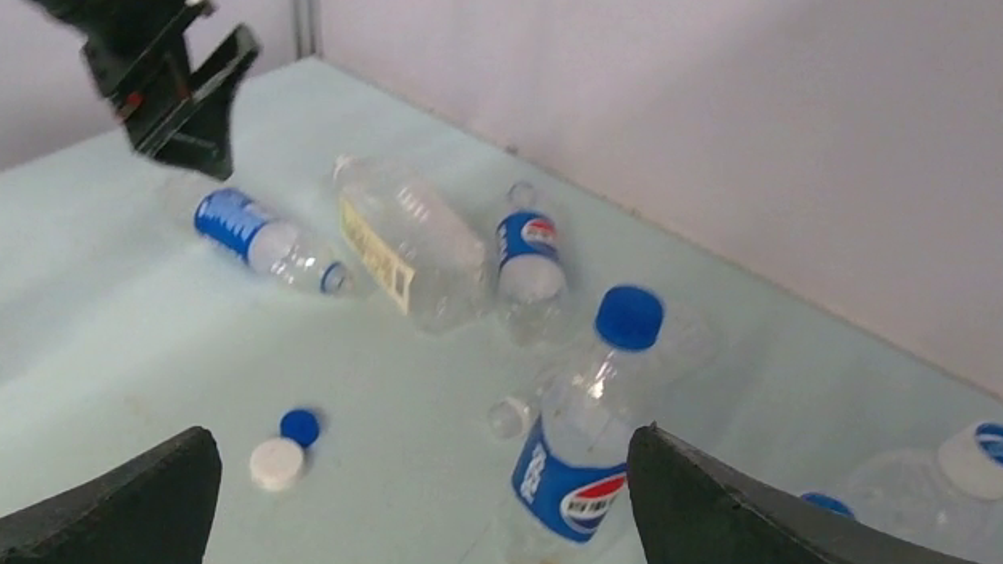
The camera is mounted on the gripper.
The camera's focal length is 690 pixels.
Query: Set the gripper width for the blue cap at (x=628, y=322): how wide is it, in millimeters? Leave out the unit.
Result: 28
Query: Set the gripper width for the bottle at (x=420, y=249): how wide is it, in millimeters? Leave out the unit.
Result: 98
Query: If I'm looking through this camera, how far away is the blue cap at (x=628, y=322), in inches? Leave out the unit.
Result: 12.6
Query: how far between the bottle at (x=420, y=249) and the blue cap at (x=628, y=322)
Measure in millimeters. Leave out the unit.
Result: 319
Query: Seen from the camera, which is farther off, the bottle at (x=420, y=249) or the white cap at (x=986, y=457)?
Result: bottle
